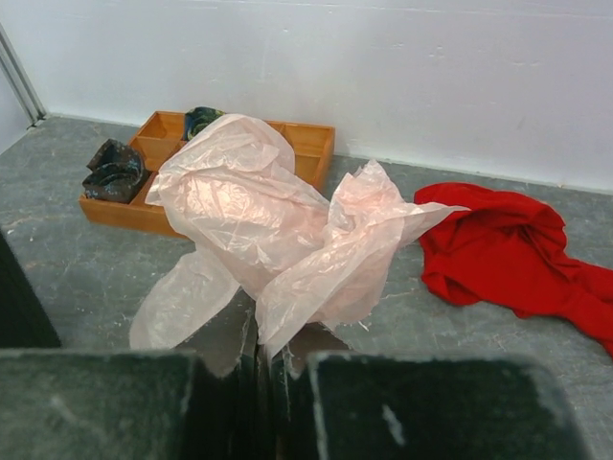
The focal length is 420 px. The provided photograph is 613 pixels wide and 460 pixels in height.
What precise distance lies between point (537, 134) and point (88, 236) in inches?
27.61

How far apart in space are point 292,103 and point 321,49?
110 millimetres

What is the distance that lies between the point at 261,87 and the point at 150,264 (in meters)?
0.362

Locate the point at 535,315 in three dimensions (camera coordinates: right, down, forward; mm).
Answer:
(264, 99, 503)

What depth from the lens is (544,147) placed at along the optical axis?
66.9cm

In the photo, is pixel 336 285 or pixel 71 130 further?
pixel 71 130

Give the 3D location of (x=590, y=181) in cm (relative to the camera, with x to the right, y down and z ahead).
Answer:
(44.3, -7.6, 68.8)

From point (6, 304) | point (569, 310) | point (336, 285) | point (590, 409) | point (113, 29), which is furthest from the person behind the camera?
point (113, 29)

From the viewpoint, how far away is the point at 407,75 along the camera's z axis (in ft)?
2.113

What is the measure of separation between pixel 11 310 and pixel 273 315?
382 mm

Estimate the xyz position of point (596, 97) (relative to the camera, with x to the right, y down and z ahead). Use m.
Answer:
(0.394, -0.182, 0.601)

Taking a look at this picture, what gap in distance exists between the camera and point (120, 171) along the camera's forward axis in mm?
631

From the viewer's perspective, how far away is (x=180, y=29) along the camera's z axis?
68.1 cm

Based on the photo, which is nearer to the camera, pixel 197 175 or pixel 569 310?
pixel 197 175

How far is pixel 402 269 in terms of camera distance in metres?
0.561

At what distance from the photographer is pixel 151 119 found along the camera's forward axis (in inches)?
29.27

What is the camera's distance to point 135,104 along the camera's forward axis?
81.6 cm

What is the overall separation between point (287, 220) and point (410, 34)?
59.5 cm

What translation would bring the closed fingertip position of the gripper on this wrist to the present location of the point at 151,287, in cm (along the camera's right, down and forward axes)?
(-19.4, 6.0, 39.2)

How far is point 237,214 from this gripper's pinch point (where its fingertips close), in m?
0.056

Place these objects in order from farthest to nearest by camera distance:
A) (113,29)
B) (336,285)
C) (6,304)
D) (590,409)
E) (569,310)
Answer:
(113,29) > (569,310) > (590,409) > (6,304) > (336,285)

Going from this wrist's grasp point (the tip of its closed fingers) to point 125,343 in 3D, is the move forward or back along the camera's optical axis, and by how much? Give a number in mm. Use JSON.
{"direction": "forward", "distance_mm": 333}

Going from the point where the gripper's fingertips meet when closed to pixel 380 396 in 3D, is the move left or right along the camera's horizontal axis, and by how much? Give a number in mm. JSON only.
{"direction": "right", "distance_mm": 21}

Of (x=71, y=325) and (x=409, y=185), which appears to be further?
(x=409, y=185)

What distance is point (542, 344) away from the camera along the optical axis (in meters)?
0.488

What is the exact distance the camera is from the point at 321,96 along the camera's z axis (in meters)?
0.702

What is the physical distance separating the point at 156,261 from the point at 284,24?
1.339 ft
